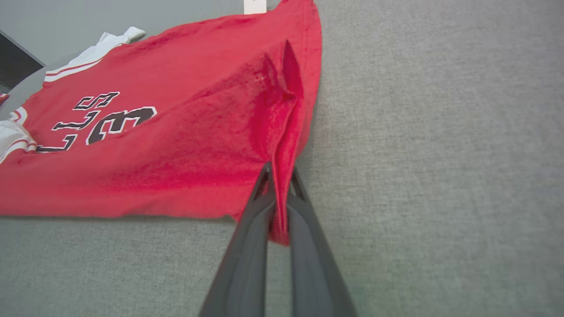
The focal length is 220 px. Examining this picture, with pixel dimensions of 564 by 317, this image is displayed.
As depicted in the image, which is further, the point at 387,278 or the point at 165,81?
the point at 165,81

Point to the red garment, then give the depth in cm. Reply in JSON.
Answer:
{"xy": [176, 145], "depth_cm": 14.1}

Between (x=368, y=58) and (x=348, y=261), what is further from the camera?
(x=368, y=58)

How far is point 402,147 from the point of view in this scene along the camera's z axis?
12.2cm

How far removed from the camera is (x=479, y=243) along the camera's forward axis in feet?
0.30

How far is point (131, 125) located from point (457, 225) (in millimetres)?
236

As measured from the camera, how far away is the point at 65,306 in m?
0.14

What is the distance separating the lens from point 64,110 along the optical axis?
240 millimetres

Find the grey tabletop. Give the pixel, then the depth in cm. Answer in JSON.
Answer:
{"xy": [440, 154], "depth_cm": 11.4}

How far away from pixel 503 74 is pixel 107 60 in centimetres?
39.9

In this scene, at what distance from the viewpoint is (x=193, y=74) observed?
0.655 ft

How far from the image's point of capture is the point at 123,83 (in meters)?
0.23

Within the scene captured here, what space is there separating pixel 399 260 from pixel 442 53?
5.56 inches

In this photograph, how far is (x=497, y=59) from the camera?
132mm

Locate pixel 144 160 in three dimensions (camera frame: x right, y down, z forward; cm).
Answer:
(-9.3, 0.3, 14.6)

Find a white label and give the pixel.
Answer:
(254,5)

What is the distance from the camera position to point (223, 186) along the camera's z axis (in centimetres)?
13.6

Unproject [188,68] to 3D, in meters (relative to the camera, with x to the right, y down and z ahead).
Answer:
(-0.089, -0.086, 0.207)

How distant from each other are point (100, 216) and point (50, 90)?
10.55 inches
